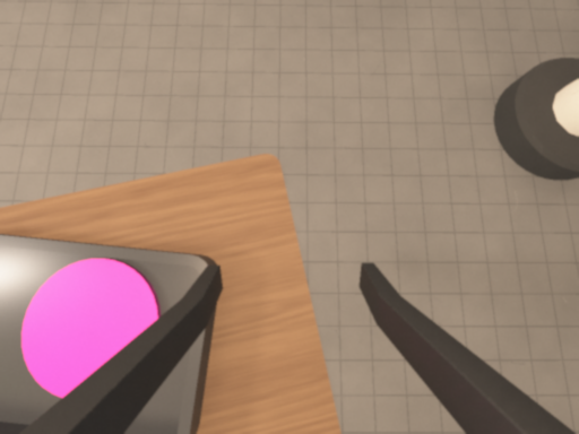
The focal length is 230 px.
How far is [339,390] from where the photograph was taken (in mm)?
154

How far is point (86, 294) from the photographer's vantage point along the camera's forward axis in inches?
6.07

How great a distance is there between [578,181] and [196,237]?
0.29 meters

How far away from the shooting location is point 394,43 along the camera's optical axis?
195 millimetres

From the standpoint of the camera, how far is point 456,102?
18.7cm

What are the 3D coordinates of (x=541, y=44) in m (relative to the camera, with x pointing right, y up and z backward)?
(0.212, 0.145, -0.196)

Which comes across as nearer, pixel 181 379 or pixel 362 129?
pixel 181 379

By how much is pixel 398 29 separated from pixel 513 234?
188mm

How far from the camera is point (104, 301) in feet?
0.50

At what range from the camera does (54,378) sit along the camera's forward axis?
0.15 metres

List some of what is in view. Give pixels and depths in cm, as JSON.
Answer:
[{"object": "coaster", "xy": [85, 320], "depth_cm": 15.2}]

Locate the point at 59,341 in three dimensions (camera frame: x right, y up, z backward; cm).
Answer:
(-14.8, -8.0, -14.9)

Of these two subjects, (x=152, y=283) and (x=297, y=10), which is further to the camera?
(x=297, y=10)

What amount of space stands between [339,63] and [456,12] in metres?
0.11

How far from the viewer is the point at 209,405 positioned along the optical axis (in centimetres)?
15.1

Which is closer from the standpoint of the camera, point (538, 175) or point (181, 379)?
point (181, 379)

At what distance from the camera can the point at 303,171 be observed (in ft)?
0.58
